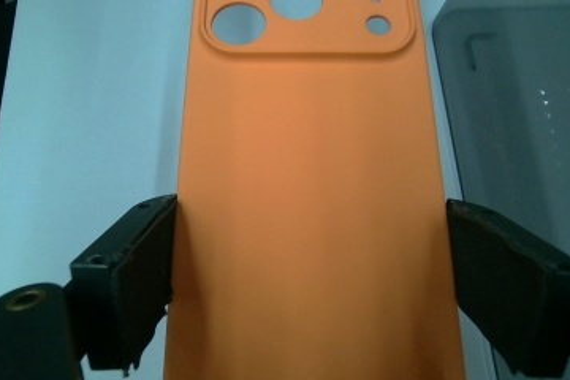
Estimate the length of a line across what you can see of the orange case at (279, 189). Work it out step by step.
True size ≈ 6.3 cm
Endpoints: (179, 189), (440, 189)
Apparent size = 440 − 179 = 261 px
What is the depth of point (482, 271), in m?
0.070
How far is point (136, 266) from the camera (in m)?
0.063
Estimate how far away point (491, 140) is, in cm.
17.5
